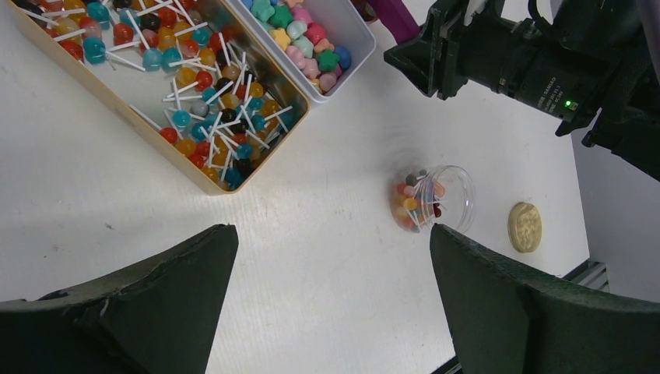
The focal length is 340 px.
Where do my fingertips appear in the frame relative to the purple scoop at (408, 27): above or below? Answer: below
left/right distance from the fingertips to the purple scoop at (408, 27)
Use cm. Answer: 7.8 cm to the right
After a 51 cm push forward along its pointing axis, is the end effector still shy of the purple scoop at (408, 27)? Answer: nope
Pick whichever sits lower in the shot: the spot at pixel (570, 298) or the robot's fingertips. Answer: the spot at pixel (570, 298)
